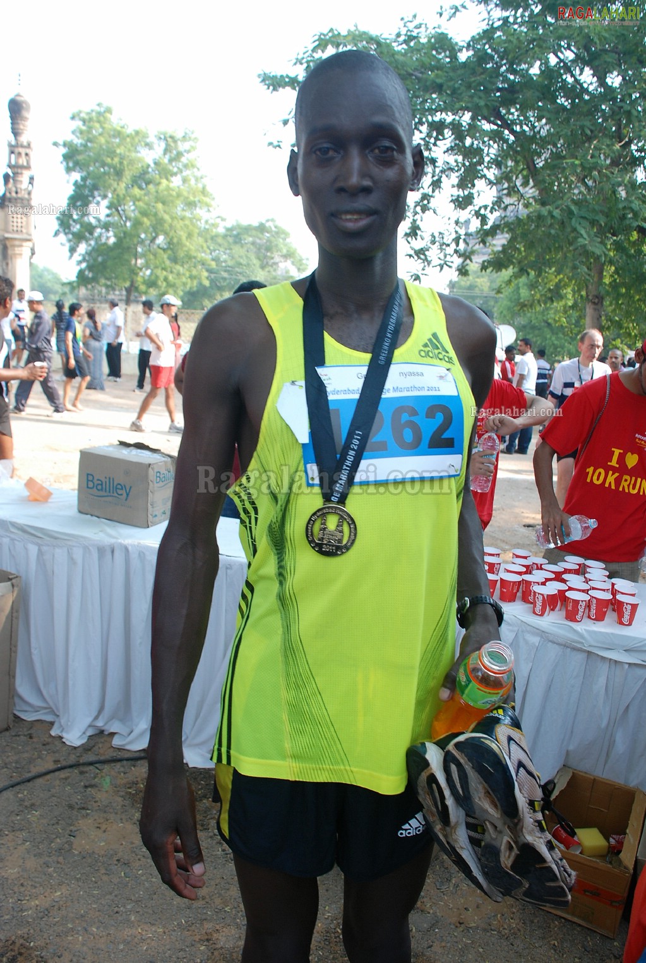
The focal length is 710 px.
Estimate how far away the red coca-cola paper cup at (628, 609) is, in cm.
316.0
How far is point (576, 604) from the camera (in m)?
3.17
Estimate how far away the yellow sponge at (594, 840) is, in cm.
300.8
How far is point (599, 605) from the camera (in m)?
3.19
